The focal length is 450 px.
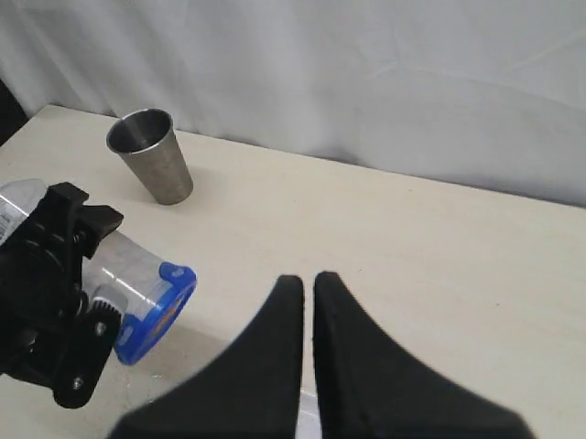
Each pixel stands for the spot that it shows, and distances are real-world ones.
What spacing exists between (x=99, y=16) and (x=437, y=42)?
0.46 metres

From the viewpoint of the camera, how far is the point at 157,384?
0.49 metres

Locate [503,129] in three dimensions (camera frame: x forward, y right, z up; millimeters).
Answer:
(536, 249, 86)

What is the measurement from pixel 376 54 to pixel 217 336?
1.214 ft

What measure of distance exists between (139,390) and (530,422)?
390mm

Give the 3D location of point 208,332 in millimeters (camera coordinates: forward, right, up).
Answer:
(519, -96, -150)

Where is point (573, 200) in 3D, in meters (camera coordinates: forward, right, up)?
(0.577, 0.356, 0.002)

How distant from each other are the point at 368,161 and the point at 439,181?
10.2cm

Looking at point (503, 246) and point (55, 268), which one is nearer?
point (55, 268)

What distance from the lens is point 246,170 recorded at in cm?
67.6

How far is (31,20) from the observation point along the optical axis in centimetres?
69.1

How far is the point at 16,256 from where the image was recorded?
0.25 meters

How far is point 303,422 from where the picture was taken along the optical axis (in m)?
0.45

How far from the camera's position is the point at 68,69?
0.75 m

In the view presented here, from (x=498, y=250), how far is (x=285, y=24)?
36.6 centimetres

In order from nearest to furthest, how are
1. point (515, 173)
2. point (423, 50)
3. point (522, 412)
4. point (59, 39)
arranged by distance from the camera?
point (522, 412) < point (423, 50) < point (515, 173) < point (59, 39)

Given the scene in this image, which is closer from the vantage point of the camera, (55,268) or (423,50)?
(55,268)

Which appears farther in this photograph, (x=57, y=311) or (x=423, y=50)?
(x=423, y=50)

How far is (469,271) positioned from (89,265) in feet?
1.36

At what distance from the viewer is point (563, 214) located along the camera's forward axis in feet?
1.83

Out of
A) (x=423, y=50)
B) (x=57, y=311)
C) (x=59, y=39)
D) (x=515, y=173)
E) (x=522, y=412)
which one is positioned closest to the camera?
(x=57, y=311)

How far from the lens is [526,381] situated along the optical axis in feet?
1.46

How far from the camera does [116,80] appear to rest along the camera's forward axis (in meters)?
0.73
